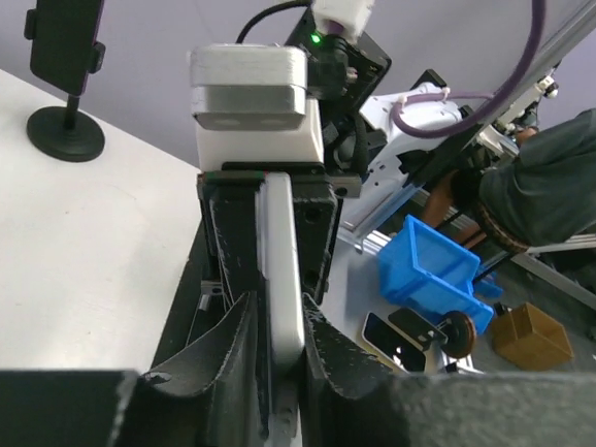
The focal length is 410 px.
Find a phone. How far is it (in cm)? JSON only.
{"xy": [65, 25], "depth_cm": 47.7}
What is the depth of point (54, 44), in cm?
49.2
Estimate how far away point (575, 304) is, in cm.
350.4
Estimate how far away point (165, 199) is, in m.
0.675
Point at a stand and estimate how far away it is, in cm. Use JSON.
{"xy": [67, 134], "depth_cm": 62.6}
